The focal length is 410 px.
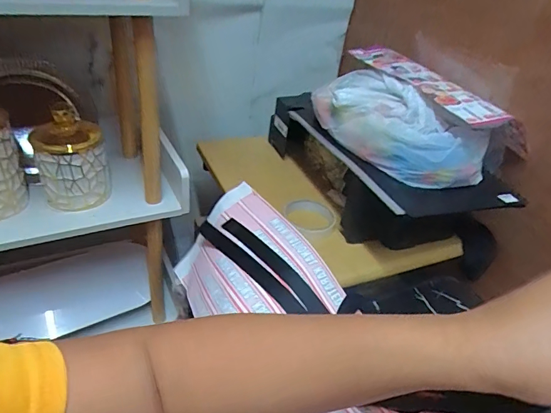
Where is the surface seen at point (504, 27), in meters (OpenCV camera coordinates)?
(0.390, -0.306, 0.695)

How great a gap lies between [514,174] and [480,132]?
0.15m

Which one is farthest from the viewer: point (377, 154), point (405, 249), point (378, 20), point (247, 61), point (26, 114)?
point (247, 61)

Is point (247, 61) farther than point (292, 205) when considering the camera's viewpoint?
Yes

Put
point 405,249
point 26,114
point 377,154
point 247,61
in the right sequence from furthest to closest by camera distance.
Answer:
point 247,61 > point 26,114 > point 405,249 > point 377,154

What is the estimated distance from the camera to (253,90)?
3.699 feet

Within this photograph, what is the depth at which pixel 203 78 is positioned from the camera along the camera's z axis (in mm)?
973

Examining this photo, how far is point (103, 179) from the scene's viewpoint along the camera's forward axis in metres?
0.66

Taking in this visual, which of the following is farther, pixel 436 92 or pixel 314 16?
pixel 314 16

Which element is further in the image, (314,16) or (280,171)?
(314,16)

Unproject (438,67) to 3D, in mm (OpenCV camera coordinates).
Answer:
(303, -258, 758)

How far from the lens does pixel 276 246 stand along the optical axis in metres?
0.63

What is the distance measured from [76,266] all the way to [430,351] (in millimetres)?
825

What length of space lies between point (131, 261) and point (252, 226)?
0.38 metres

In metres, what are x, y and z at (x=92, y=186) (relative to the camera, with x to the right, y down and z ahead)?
(-0.291, -0.032, 0.650)

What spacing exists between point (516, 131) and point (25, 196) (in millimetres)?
803

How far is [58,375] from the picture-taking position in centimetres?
23.4

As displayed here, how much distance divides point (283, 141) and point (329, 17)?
0.44 m

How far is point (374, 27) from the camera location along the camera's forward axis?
0.96 meters

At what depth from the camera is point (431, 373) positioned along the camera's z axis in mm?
232

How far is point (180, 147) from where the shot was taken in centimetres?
90.2

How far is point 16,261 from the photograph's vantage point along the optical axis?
86.1 centimetres

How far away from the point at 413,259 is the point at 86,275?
67.2cm
